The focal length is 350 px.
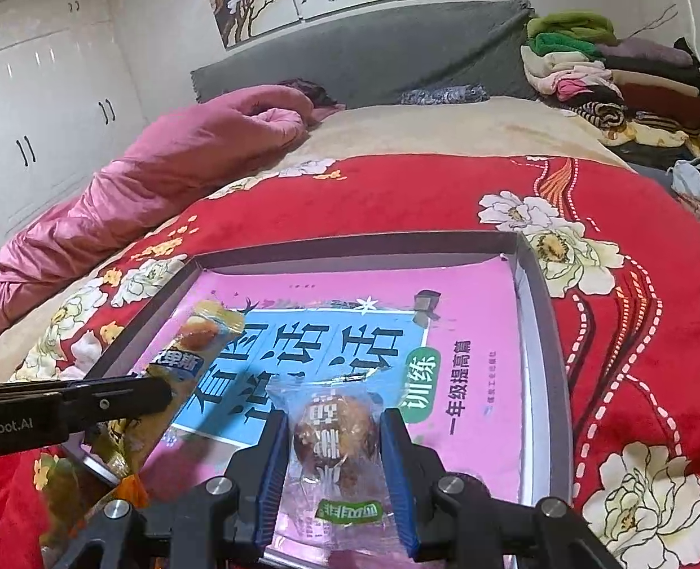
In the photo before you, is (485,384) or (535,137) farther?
(535,137)

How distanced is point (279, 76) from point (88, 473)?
7.347ft

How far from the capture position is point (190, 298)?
30.6 cm

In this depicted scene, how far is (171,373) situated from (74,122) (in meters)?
2.806

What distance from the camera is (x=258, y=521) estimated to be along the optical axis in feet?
0.204

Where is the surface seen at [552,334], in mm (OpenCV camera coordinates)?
(100, 21, 149)

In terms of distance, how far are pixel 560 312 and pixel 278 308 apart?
20.4 cm

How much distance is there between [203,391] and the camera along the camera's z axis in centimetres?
20.8

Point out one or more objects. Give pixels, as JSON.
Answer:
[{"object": "clear-wrapped round cake", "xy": [333, 432]}]

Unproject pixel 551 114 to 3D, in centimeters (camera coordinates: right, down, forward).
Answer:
(65.1, -57.4, 89.0)

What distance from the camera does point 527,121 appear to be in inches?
31.62

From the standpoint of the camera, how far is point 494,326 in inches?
7.64

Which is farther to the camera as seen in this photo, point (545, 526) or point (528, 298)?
point (528, 298)

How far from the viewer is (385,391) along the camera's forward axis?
178 mm

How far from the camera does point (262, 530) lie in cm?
6.2

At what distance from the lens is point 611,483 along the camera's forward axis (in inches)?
4.13

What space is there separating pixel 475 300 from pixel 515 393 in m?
0.076

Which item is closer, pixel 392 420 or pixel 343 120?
pixel 392 420
